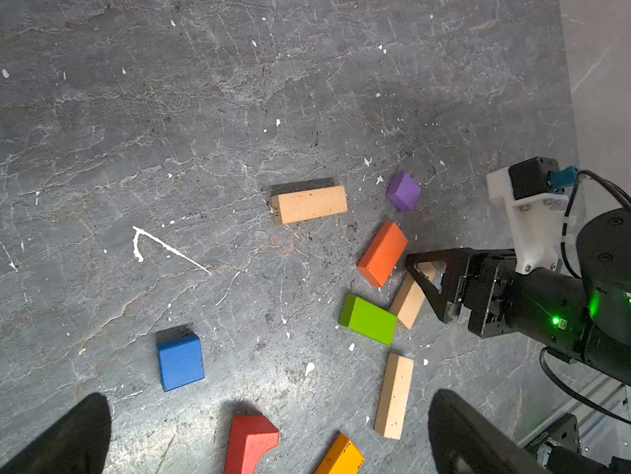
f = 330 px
(1) If a fog effect that thickens with distance were added to this image, which of the purple cube at (403, 192) or the blue cube at (181, 353) would stay more clearly visible?
Solution: the blue cube
(2) If the arm is centered on the orange block at (380, 259) and needs to be centered on the blue cube at (181, 353), does it move left or right in the camera view?
Solution: left
(3) To swap the blue cube at (181, 353) and the orange block at (380, 259), which way should someone at the camera slide the blue cube at (181, 353), left or right?
Solution: right
